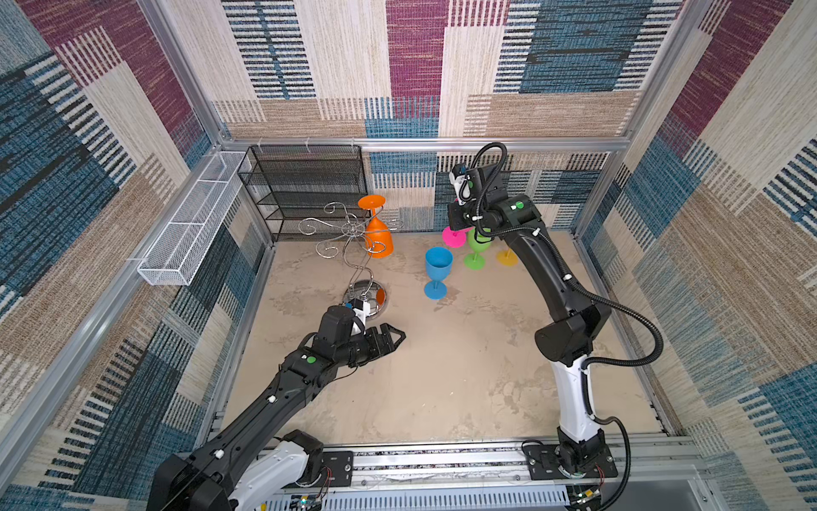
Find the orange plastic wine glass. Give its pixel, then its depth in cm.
(379, 241), 93.6 cm
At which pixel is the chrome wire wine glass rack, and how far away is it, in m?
(354, 232), 0.797 m
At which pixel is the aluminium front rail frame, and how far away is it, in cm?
(390, 477), 73.5 cm
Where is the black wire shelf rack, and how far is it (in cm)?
(300, 192), 112.2 cm
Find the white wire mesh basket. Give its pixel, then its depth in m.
(178, 255), 0.718 m
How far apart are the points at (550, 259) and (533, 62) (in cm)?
57.2
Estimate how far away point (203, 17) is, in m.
0.730
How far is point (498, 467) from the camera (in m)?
0.760
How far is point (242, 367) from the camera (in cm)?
92.7
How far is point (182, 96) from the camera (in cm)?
81.9
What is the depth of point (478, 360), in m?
0.927
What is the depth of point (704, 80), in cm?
73.4
